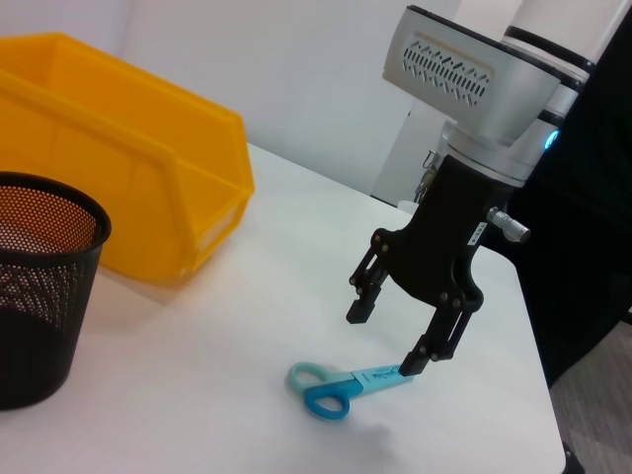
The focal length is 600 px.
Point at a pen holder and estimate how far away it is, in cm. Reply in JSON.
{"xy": [39, 286], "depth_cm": 29.5}
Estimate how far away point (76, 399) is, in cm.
35.1
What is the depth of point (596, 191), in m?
0.906
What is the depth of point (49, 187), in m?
0.344
